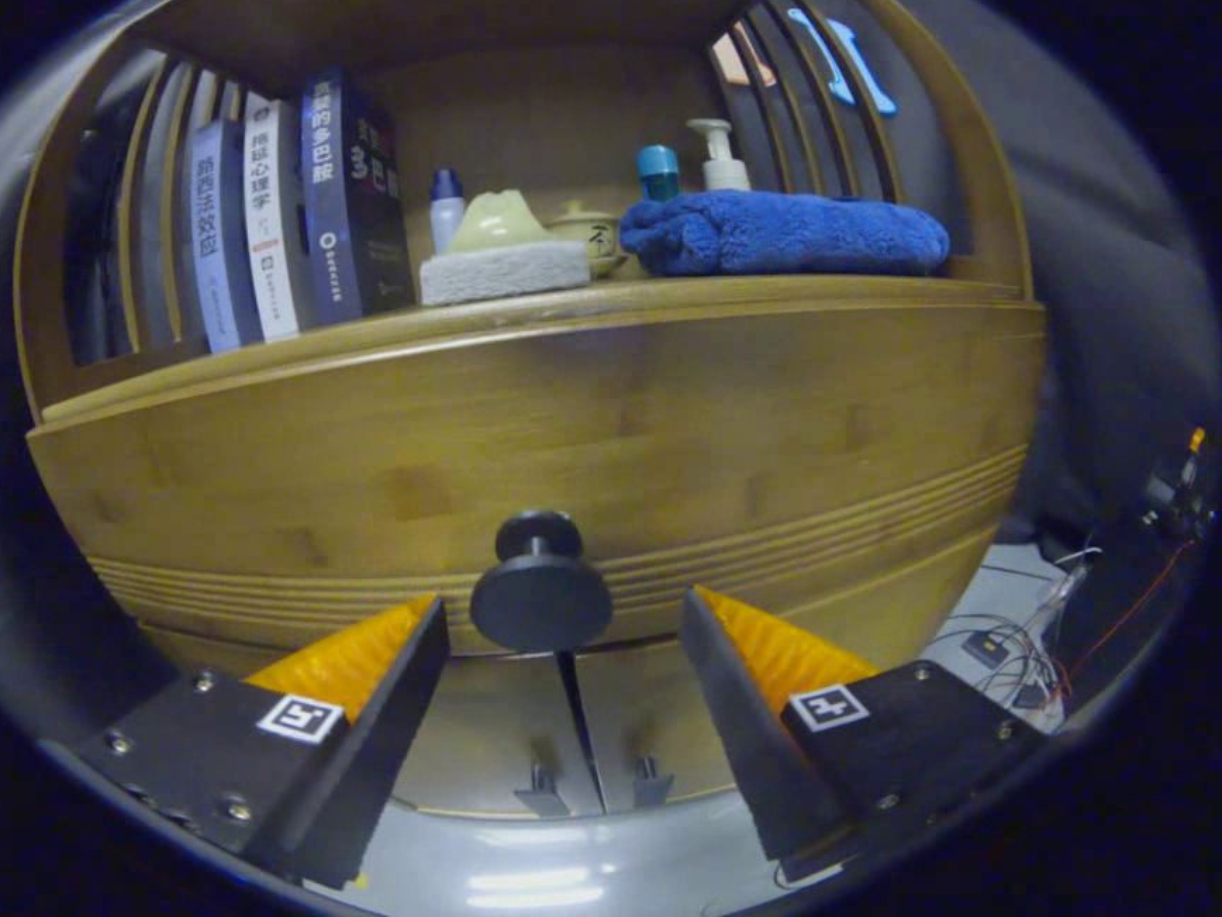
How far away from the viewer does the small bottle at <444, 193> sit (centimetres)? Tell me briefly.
In camera coordinates, the small bottle at <444, 193> has a depth of 34.2 centimetres.
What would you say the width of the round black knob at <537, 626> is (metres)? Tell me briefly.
The width of the round black knob at <537, 626> is 0.032 metres.
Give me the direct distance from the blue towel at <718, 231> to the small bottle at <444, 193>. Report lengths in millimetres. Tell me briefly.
distance from the blue towel at <718, 231> to the small bottle at <444, 193> is roughly 267 millimetres
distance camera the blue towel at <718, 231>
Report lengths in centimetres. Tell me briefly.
The distance between the lens and the blue towel at <718, 231> is 18.6 centimetres.
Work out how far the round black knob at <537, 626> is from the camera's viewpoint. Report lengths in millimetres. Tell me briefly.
In this image, the depth of the round black knob at <537, 626> is roughly 114 millimetres.
